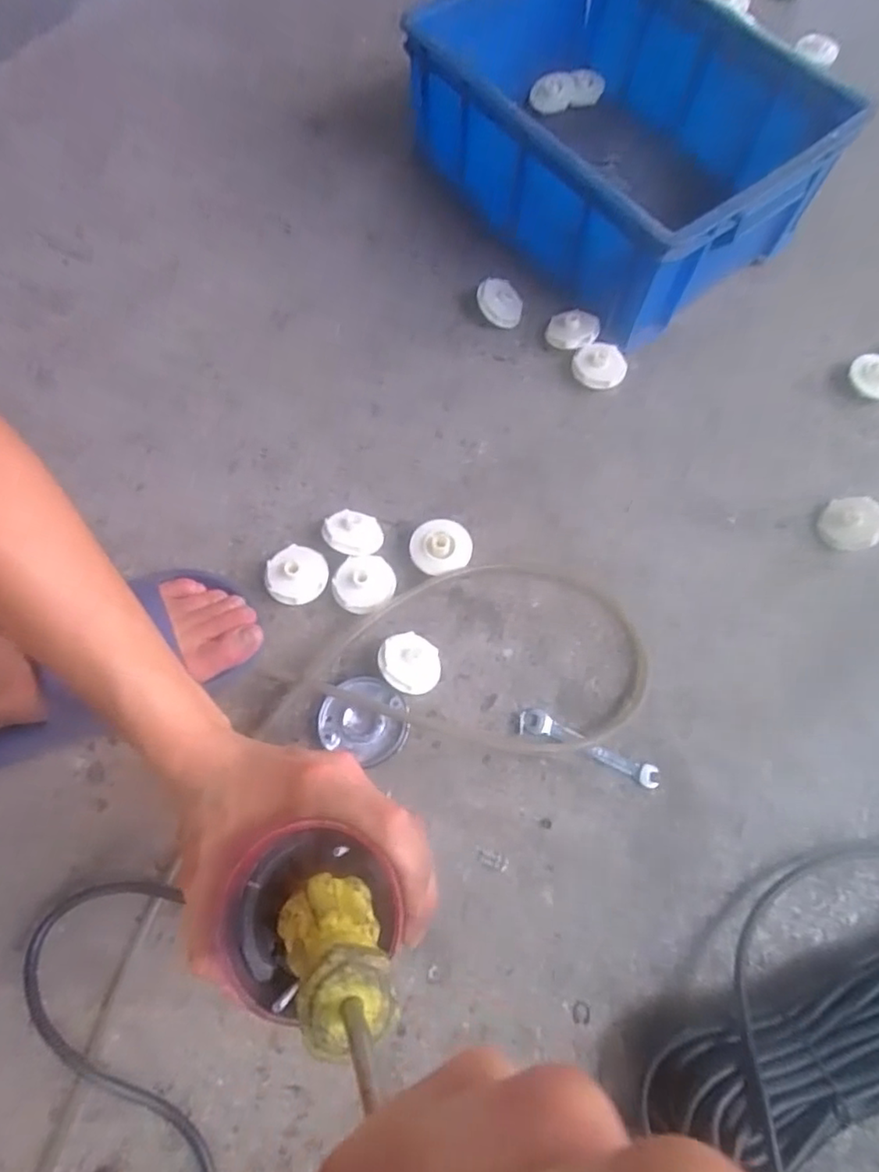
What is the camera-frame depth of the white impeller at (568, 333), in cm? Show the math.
Edge pixels: (544, 331), (599, 330)
True size across the view: about 5.9 cm
Size in pixels = sqrt((599 - 544)^2 + (331 - 330)^2) = 55 px
Focal length: about 620 px
Distance = focal length * true size / size in pixels = 620 * 5.9 / 55 = 66.5 cm
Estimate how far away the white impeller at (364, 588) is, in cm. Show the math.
Edge pixels: (330, 585), (397, 585)
True size across the view: about 5.9 cm
Size in pixels = 397 - 330 = 67 px
Distance = focal length * true size / size in pixels = 620 * 5.9 / 67 = 54.6 cm
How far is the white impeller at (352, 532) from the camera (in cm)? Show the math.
Edge pixels: (320, 532), (383, 533)
True size across the view: about 5.8 cm
Size in pixels = sqrt((383 - 320)^2 + (533 - 532)^2) = 63 px
Distance = focal length * true size / size in pixels = 620 * 5.8 / 63 = 57.1 cm
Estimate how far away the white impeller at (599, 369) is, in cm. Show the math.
Edge pixels: (570, 366), (627, 366)
True size across the view: about 5.9 cm
Size in pixels = 627 - 570 = 57 px
Distance = focal length * true size / size in pixels = 620 * 5.9 / 57 = 64.2 cm
